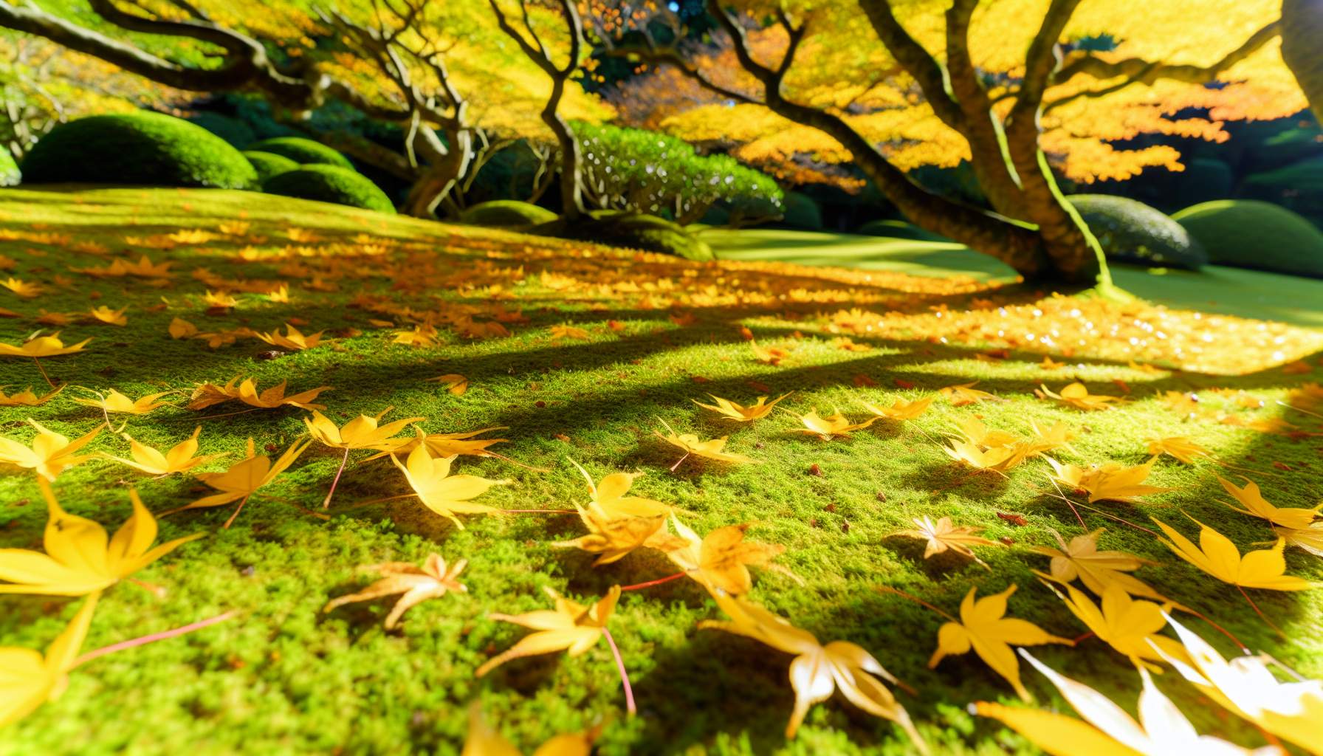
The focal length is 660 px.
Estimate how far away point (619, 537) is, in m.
0.256
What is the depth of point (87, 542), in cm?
20.4
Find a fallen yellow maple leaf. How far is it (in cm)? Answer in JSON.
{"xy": [407, 584], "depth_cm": 22.2}
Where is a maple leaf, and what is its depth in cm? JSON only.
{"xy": [815, 665], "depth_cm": 19.9}
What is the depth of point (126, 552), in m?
0.212
